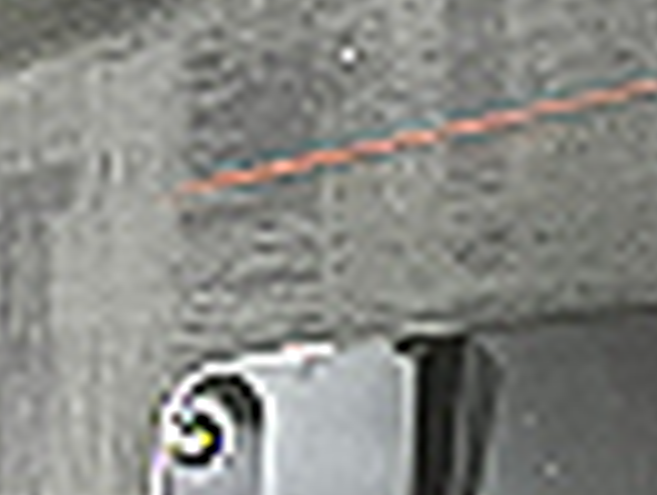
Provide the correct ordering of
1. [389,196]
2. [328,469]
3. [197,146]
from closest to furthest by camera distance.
[328,469] → [389,196] → [197,146]

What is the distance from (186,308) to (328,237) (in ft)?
0.720

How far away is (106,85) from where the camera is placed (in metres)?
1.236

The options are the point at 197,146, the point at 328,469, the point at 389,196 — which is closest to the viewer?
the point at 328,469

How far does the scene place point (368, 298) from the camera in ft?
2.996

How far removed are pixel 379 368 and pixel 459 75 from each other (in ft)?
1.377

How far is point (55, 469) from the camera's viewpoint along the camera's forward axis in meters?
1.187

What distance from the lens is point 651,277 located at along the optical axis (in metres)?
0.723

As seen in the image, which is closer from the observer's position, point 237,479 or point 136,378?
point 237,479

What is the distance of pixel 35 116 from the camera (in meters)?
1.327

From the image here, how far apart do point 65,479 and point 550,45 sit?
0.802 metres

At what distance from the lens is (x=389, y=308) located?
0.896 m

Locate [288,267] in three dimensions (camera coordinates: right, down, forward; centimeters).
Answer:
(-4.0, 2.3, 99.0)

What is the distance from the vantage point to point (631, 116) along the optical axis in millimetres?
759

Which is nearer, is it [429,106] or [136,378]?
[429,106]

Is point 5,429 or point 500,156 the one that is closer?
point 500,156

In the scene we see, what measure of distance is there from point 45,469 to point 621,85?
0.871 meters

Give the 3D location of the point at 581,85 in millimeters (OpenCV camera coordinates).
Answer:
(232, -149, 796)

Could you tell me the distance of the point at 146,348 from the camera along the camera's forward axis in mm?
1112

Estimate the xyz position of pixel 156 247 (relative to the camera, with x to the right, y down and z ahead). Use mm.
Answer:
(-202, 2, 1129)

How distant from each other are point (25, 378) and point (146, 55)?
0.457m

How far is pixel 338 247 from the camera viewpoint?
3.114ft

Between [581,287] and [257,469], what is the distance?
13.19 inches
